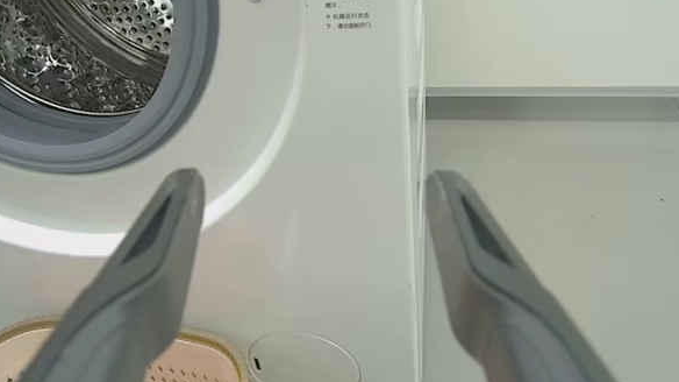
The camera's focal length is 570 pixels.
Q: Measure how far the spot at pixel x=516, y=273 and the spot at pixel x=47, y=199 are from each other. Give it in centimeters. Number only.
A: 46.6
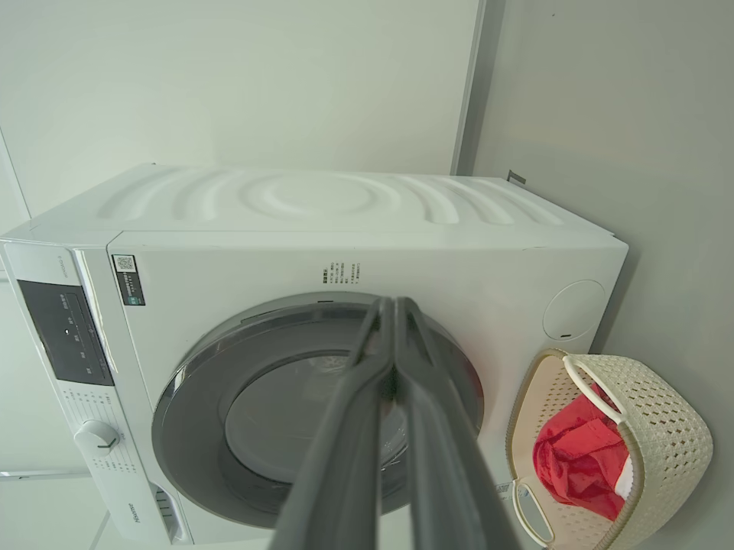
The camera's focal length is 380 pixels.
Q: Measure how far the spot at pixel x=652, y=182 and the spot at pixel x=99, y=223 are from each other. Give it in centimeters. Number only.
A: 55.0
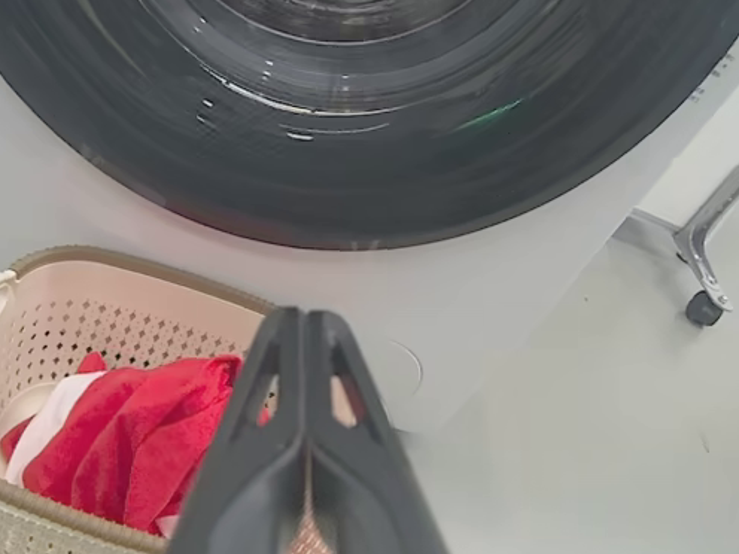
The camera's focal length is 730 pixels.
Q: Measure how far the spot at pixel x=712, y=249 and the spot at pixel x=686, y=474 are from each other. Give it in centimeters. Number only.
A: 66.1
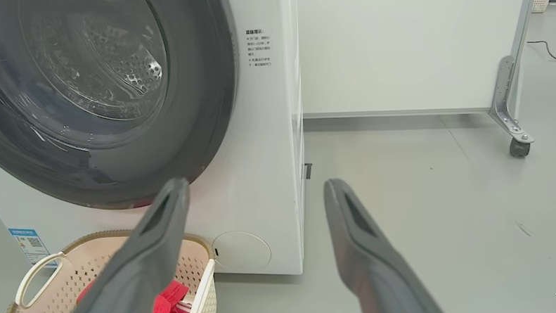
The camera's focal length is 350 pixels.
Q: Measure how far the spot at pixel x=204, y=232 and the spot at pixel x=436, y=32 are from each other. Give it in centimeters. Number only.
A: 76.5
